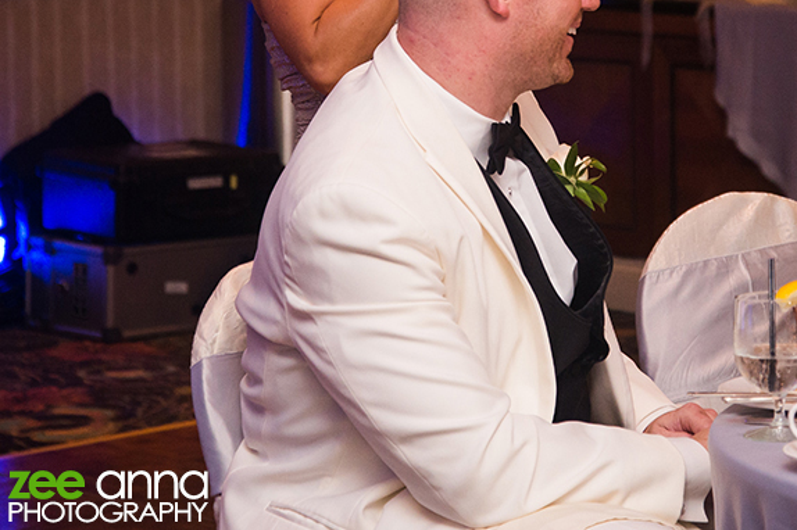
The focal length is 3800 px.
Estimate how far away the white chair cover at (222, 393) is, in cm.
397.5
